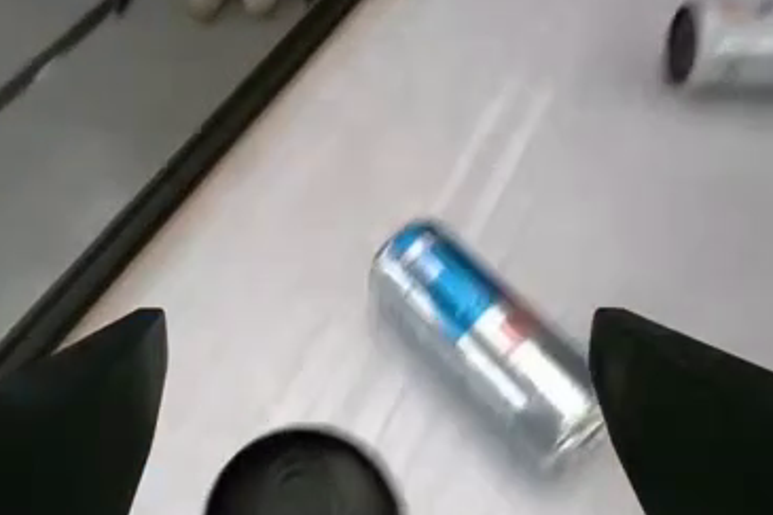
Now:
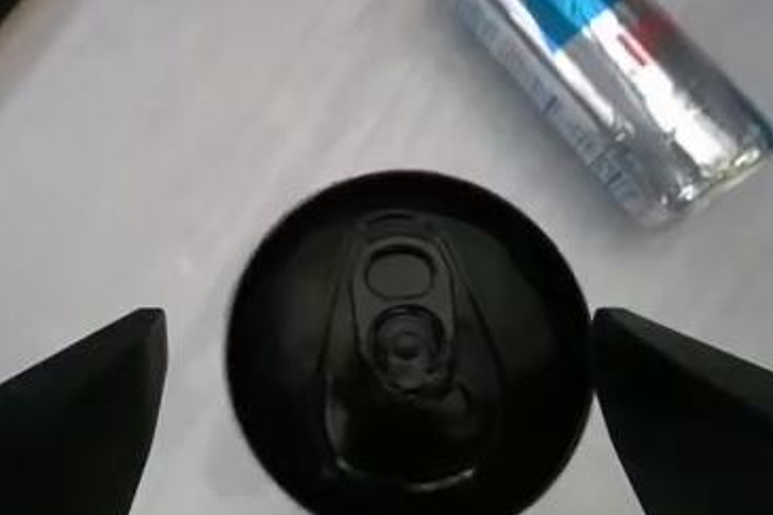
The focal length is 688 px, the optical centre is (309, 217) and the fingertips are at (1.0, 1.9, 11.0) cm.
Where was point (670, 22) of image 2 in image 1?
[536, 316]
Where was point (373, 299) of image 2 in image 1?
[281, 502]
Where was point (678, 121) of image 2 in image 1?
[547, 386]
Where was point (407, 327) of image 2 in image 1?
out of view
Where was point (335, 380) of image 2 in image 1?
out of view
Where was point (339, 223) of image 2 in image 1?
[266, 461]
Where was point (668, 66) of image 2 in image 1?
[535, 347]
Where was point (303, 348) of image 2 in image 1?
out of view
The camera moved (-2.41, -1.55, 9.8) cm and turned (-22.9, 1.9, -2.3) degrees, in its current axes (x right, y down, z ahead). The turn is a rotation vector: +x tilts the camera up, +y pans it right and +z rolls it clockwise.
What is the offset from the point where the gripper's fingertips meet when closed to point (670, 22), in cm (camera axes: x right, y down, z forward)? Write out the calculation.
Match in image 1: (536, 316)
Lens distortion: small
Corrected for the turn = (536, 316) rotated by (22.9, -1.9, 2.3) degrees = (517, 46)
Disparity in x = 517 - 670 = -153 px
Pixels from centre = 517 - 309 = 208 px
Depth = (focal length * move right - pixels from centre * move ahead) / disparity = (688 * (-2.41) - 208 * 9.8) / (-153) = (-1658.08 - 2038.4) / (-153) = -3696.48 / (-153) = 24.2 cm
Right of the camera = (x - centre x) * depth / focal length = (670 - 309) * 24.2 / 688 = 12.7 cm
Down from the camera = (y - centre y) * depth / focal length = (22 - 217) * 24.2 / 688 = -6.9 cm
From the fingertips = (right, down, depth) - fingertips = (12.7, -6.9, 24.2) - (1.0, 1.9, 11.0) = (11.7, -8.8, 13.2) cm
Between the fingers? no
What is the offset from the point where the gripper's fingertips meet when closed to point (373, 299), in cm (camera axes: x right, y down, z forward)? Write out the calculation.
Match in image 1: (281, 502)
Lens distortion: small
Corrected for the turn = (281, 502) rotated by (22.9, -1.9, 2.3) degrees = (256, 211)
Disparity in x = 256 - 373 = -117 px
Pixels from centre = 256 - 309 = -53 px
Depth = (focal length * move right - pixels from centre * move ahead) / disparity = (688 * (-2.41) - (-53) * 9.8) / (-117) = (-1658.08 - (-519.4)) / (-117) = -1138.68 / (-117) = 9.7 cm
Right of the camera = (x - centre x) * depth / focal length = (373 - 309) * 9.7 / 688 = 0.9 cm
Down from the camera = (y - centre y) * depth / focal length = (299 - 217) * 9.7 / 688 = 1.2 cm
From the fingertips = (right, down, depth) - fingertips = (0.9, 1.2, 9.7) - (1.0, 1.9, 11.0) = (-0.1, -0.7, -1.3) cm
Between the fingers? maybe
